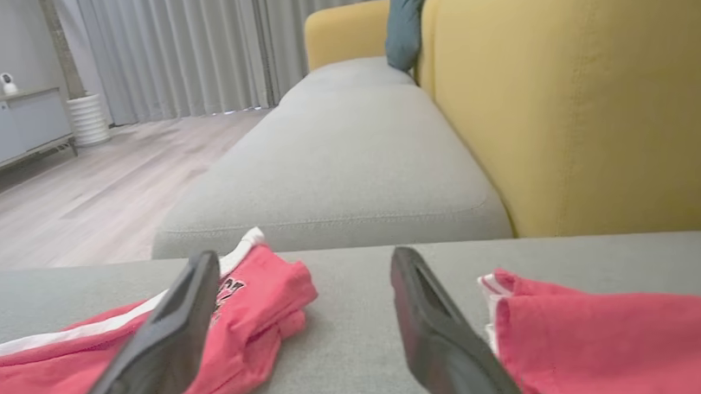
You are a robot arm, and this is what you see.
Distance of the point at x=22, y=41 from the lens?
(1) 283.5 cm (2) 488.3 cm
1
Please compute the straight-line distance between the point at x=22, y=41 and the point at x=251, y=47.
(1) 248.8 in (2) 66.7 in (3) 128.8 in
2
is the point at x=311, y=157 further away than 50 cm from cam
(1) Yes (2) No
1
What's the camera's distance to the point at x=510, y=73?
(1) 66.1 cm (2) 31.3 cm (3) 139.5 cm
1
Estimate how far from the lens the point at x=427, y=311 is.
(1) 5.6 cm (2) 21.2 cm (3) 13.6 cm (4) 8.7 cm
4
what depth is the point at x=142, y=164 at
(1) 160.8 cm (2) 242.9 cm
2
